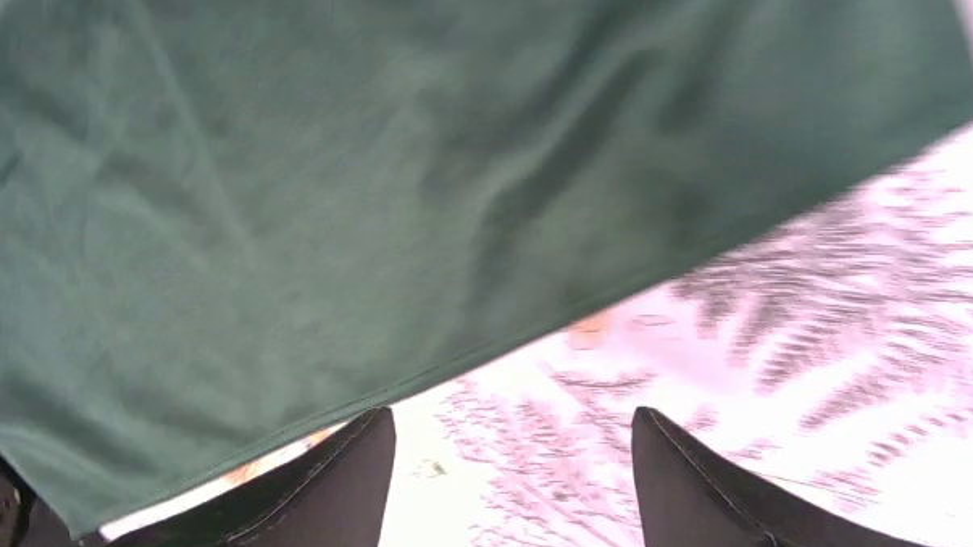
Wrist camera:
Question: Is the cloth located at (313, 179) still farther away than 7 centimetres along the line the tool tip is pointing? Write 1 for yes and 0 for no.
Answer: 1

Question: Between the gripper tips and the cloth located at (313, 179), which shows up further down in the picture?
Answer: the gripper tips

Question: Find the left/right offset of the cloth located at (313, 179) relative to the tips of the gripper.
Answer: left 7.9 centimetres

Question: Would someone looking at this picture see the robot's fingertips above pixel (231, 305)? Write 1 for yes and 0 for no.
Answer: 0

